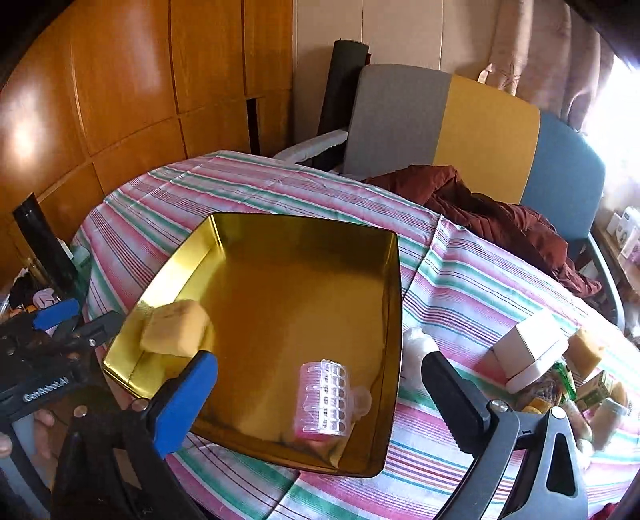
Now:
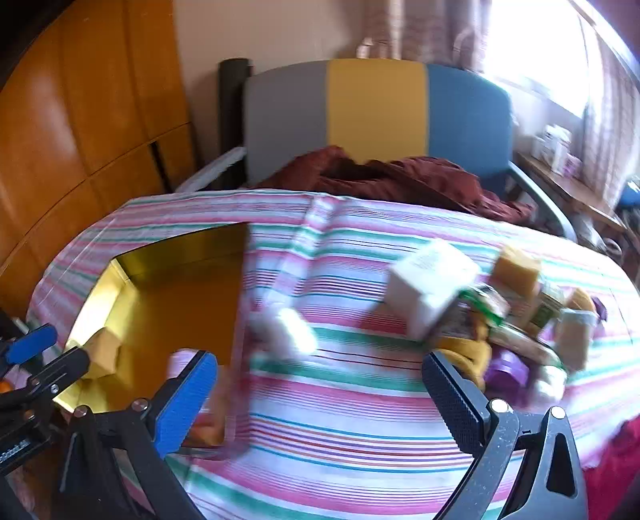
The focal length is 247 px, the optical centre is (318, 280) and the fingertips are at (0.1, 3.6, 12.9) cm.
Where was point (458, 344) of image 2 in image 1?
[544, 406]
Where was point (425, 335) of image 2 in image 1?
[520, 390]
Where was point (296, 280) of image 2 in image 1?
[422, 304]
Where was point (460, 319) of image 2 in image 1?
[550, 386]
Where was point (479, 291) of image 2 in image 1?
[567, 366]
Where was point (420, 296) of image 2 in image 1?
[533, 360]
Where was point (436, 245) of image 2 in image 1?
[543, 313]
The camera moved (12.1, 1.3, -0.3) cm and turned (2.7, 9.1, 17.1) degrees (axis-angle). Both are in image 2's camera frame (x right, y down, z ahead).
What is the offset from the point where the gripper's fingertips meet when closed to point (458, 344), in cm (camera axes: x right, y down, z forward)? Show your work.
In image 1: (544, 406)
Lens distortion: too large to triangulate
Depth by eye ~ 18.6 cm
Right of the camera ~ 12.2 cm
Down from the camera ~ 5.6 cm
Offset = (right, down, depth) - fingertips = (12.2, 5.6, 18.6) - (0.1, 3.6, 12.9) = (12.1, 2.0, 5.7) cm
Between the fingers? no
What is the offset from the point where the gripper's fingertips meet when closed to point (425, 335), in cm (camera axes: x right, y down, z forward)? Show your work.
In image 1: (520, 390)
Lens distortion: too large to triangulate
Depth by eye ~ 22.3 cm
Right of the camera ~ 10.5 cm
Down from the camera ~ 5.3 cm
Offset = (right, down, depth) - fingertips = (10.5, 5.3, 22.3) - (0.1, 3.6, 12.9) = (10.4, 1.7, 9.4) cm
Between the fingers? no
